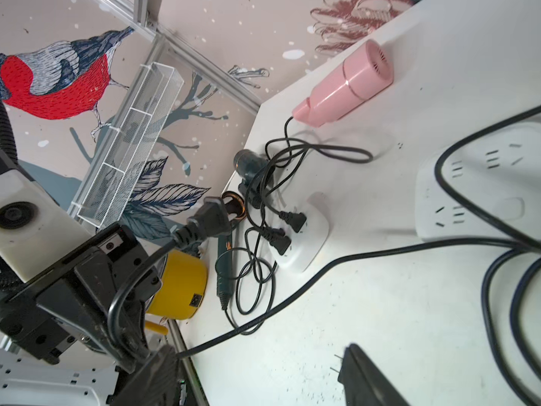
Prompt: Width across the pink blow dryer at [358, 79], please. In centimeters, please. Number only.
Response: 6

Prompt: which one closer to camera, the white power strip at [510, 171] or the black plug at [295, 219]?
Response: white power strip

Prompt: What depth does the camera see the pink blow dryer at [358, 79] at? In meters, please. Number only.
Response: 0.37

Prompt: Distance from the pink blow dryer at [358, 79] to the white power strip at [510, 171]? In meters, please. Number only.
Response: 0.23

